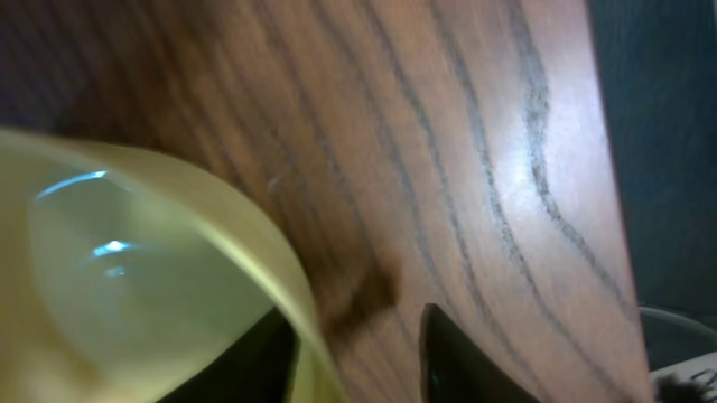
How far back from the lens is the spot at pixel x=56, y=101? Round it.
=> Estimated at 9 centimeters.
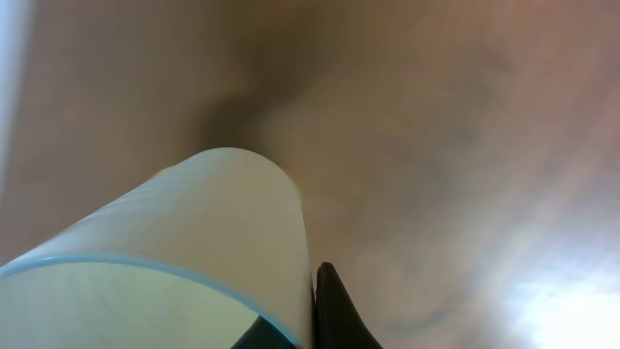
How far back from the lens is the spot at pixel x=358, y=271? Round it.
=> Estimated at 26 centimeters.
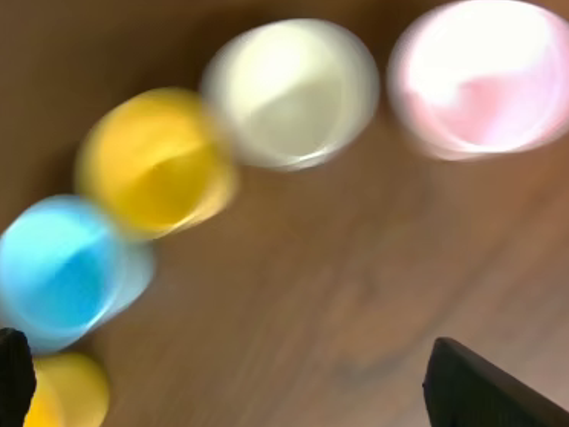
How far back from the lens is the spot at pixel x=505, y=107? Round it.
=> Estimated at 29 centimeters.
